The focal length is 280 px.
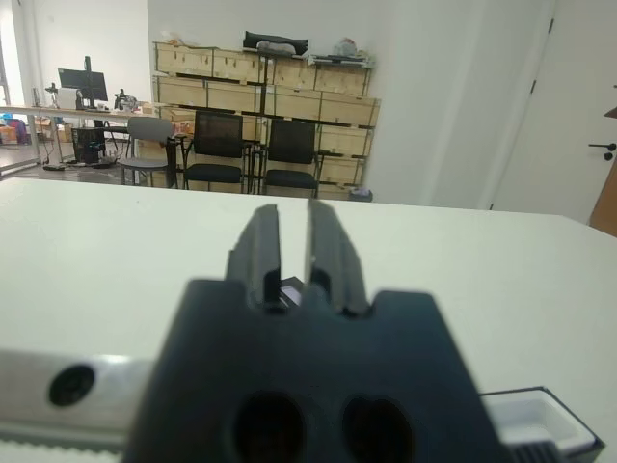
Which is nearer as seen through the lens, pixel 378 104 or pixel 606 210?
pixel 606 210

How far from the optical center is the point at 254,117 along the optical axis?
104.51 inches

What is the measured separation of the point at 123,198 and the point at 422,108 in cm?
277.2

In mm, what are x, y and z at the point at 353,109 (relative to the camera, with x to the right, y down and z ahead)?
(569, -1137, 2618)

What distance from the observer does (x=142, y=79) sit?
354.2cm

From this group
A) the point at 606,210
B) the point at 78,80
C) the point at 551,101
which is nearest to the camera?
the point at 606,210

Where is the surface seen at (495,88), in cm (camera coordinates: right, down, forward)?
(179.0, -127.4, 247.8)

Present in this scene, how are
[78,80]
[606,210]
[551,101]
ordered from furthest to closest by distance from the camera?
[78,80] > [551,101] > [606,210]

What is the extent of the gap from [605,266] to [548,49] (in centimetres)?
281.1

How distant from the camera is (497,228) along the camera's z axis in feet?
2.00

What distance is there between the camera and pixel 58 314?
9.89 inches

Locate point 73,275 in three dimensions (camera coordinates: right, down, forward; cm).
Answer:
(-23.5, 4.6, 30.6)

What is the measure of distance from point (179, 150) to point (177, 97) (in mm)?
649

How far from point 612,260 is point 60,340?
2.709 feet

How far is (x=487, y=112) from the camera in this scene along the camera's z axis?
8.388 ft

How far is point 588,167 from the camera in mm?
1929

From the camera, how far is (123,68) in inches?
137.37

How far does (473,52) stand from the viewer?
2.40 metres

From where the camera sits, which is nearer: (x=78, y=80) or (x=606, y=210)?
(x=606, y=210)

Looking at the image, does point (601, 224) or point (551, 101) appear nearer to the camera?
point (601, 224)

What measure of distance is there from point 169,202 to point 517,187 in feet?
9.93

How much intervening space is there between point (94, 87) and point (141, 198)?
3.46m

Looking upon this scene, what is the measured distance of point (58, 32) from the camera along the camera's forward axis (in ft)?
10.85
